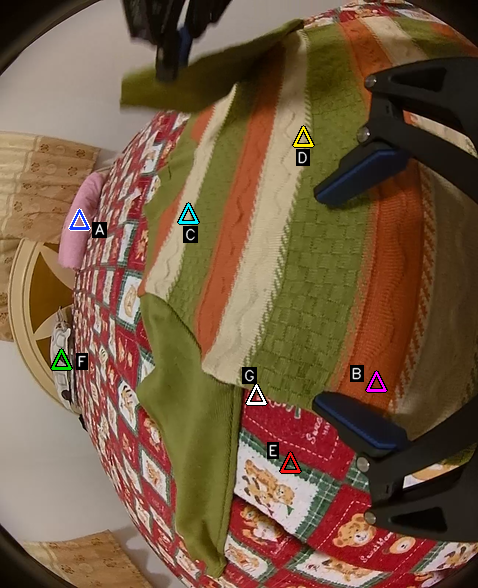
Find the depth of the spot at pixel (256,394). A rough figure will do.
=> 0.14 metres
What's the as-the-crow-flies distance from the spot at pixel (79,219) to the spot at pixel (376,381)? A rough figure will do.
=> 1.26 metres
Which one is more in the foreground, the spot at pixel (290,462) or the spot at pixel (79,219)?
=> The spot at pixel (290,462)
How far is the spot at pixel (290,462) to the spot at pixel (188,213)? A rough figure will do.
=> 0.23 metres
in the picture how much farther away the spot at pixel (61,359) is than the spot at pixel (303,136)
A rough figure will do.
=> 0.82 metres
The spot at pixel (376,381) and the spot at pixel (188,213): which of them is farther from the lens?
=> The spot at pixel (188,213)
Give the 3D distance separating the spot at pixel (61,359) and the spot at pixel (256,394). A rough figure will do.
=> 1.41 metres
